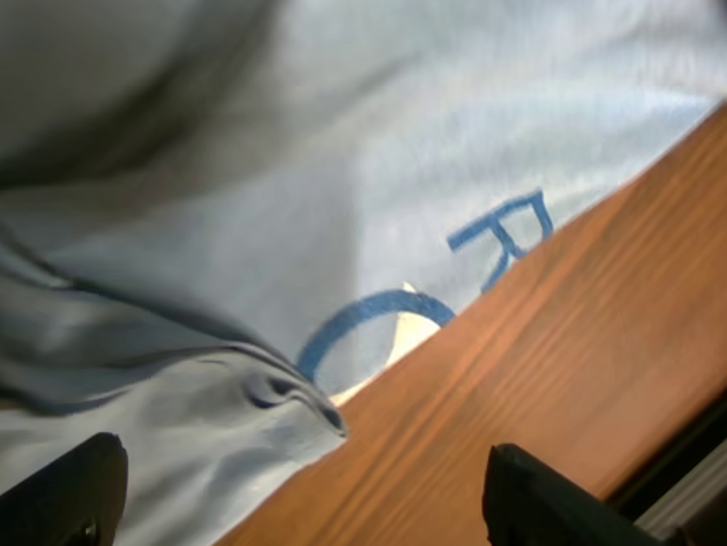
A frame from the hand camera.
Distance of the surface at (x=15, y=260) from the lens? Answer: 107 millimeters from the camera.
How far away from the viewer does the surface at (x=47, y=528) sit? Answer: Roughly 64 millimeters from the viewpoint.
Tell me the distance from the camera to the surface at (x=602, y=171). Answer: Somewhere near 172 millimeters.
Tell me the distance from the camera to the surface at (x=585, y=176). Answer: Depth: 170 millimeters.
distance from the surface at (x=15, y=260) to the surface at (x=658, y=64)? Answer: About 173 millimeters apart.
